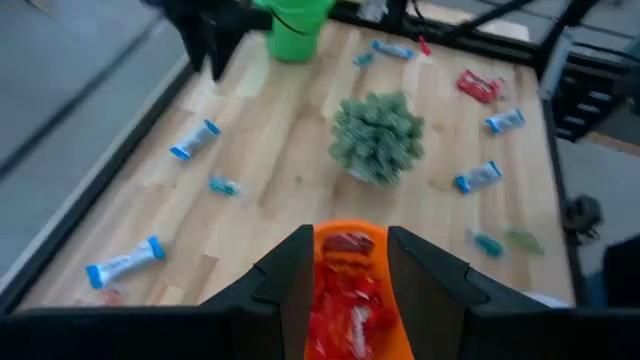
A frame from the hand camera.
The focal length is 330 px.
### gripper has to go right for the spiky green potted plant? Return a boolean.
true

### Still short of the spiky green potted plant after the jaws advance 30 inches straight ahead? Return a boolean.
false

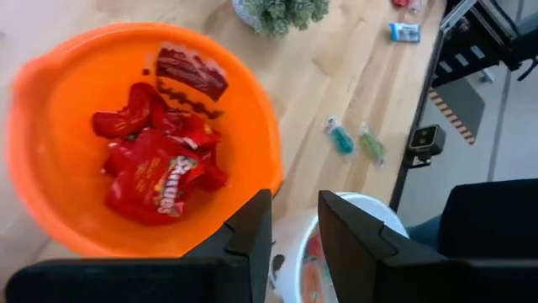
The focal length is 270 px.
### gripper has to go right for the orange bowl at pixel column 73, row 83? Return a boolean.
false

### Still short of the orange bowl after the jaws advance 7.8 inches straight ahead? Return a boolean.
false

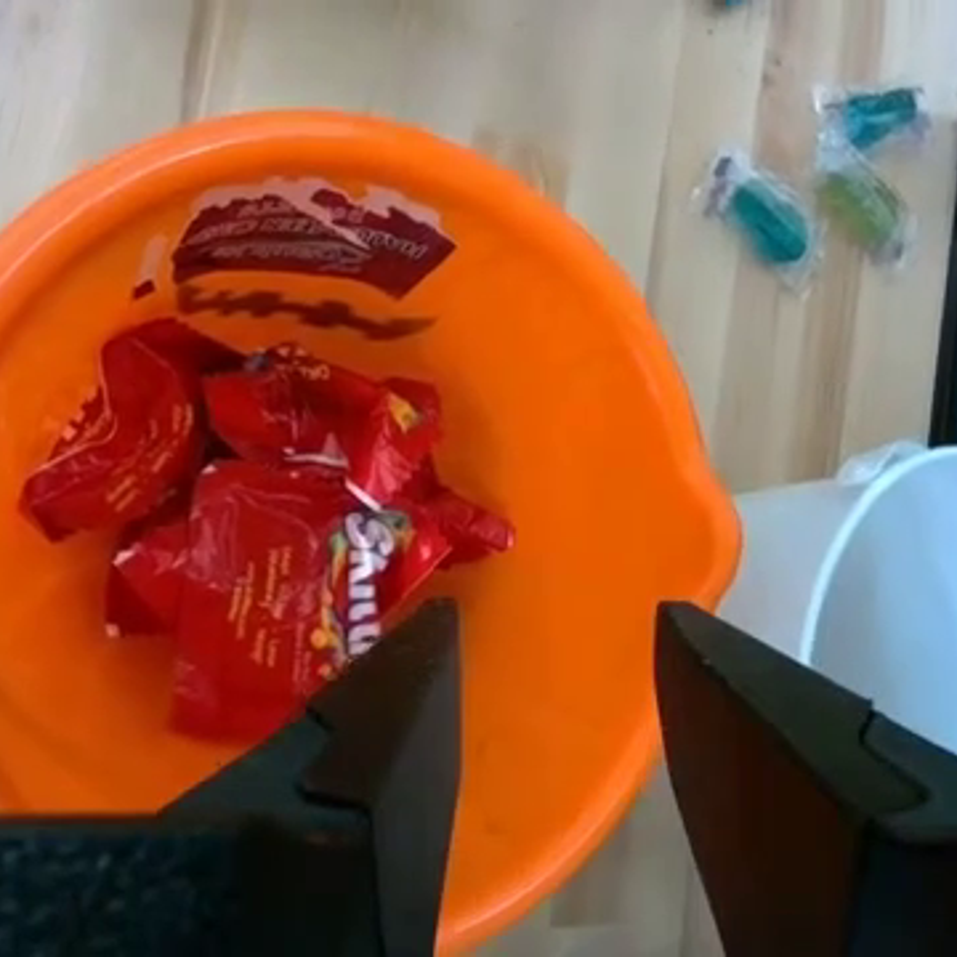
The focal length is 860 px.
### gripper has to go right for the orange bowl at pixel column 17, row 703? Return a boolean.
false

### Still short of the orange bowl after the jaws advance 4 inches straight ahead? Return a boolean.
false

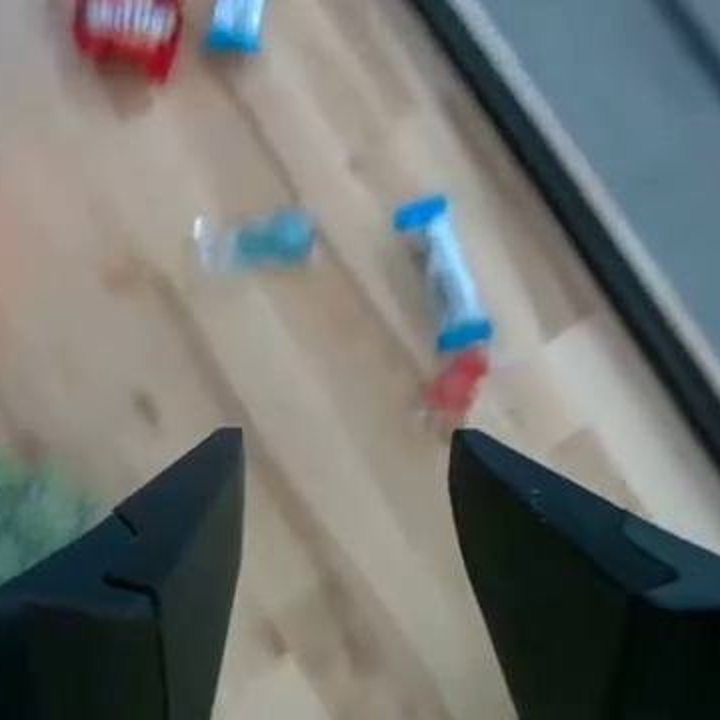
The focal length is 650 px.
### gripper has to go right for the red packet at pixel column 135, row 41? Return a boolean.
false

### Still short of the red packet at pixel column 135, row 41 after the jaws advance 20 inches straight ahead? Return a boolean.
false

